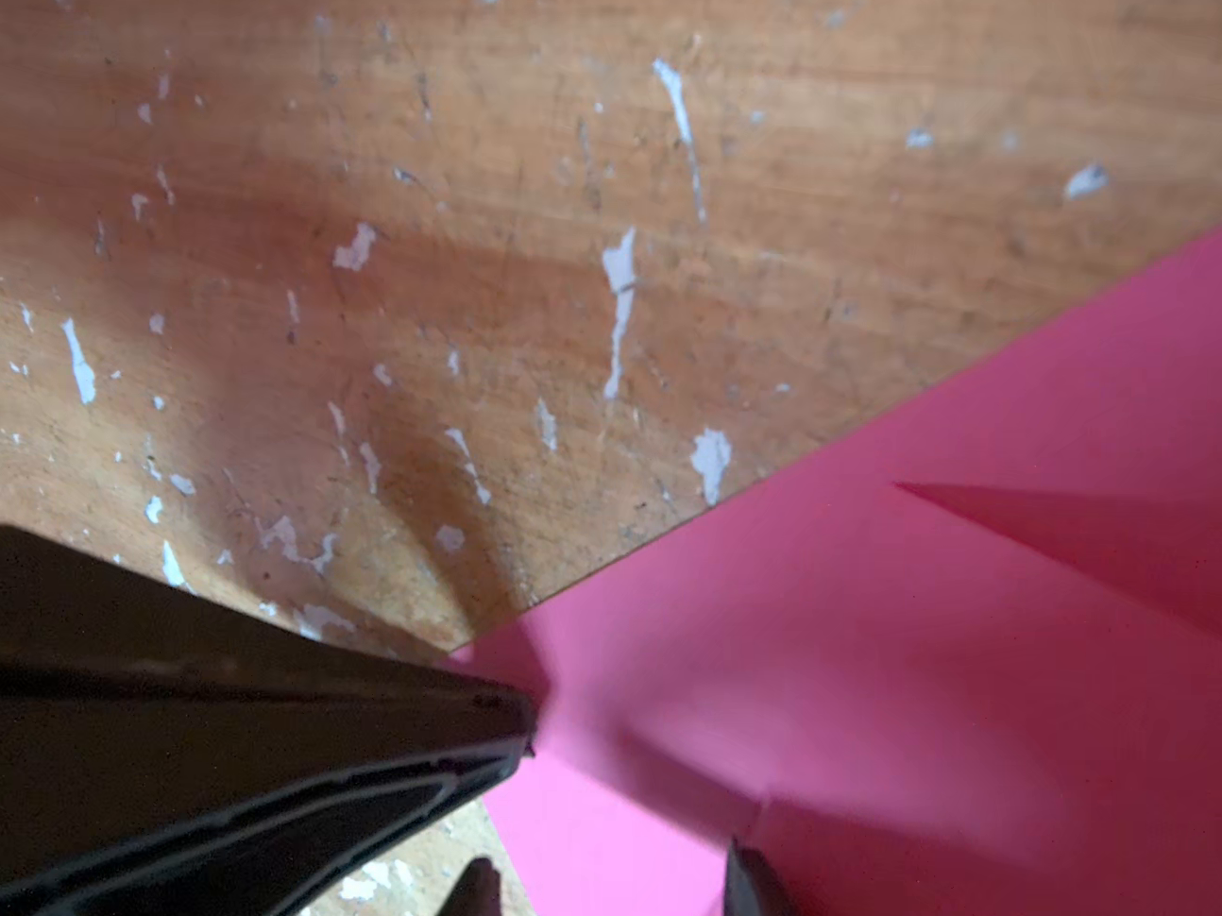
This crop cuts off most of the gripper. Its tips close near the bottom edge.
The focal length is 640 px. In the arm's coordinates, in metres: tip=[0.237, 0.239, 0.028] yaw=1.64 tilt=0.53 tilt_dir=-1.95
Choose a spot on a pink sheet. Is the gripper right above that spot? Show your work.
Pink sheet: at (1089, 669)
Going straight down, the gripper lands at: (657, 829)
Offset right in the image ≈ 0.054 m
Offset up in the image ≈ 0.039 m
Image right, in the arm's axes = (cos(yaw), sin(yaw)) = (cos(1.64), sin(1.64)) = (-0.069, 0.998)
Image up, in the arm's axes = (-sin(yaw), cos(yaw)) = (-0.998, -0.069)
Move = offset right × image right + offset up × image up = 0.054 × (-0.069, 0.998) + 0.039 × (-0.998, -0.069) = (-0.043, 0.051) m
Target = tip + move = (0.237, 0.239) + (-0.043, 0.051) = (0.194, 0.290) m
Length of the move = √((-0.043)² + 0.051²) = 0.067 m
Lined up (within 0.02 m)? 0.067 ≥ 0.02, so no
